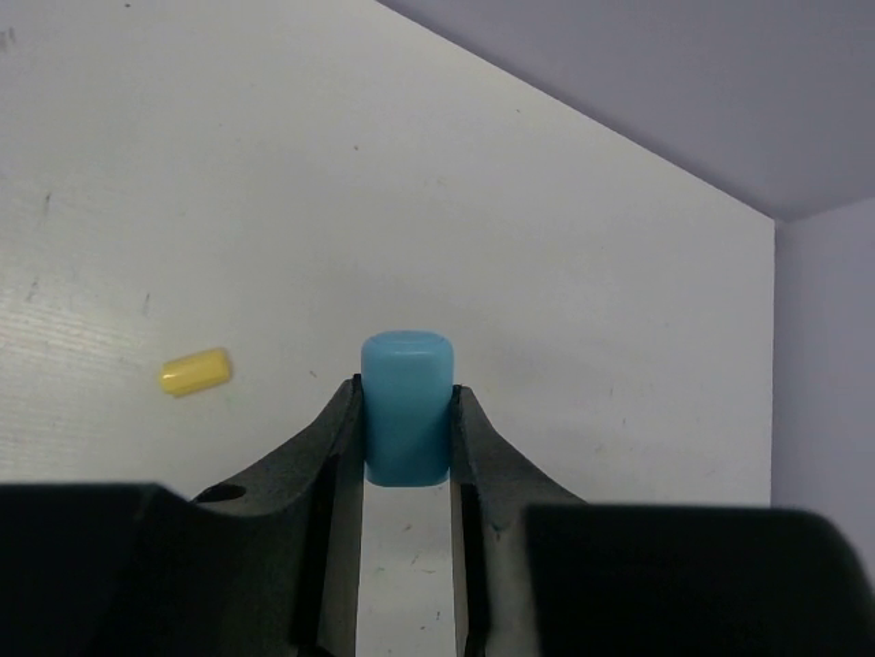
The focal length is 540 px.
Q1. If the yellow cap at <194, 371> rolls and bumps the light-blue cap at <406, 404>, does the light-blue cap at <406, 404> get pushed left or right as the camera sees it?
A1. Right

Q2. In the picture, if the light-blue cap at <406, 404> slid a little to the right, would the sideways gap between the light-blue cap at <406, 404> and the yellow cap at <194, 371> widen?
A2. Yes

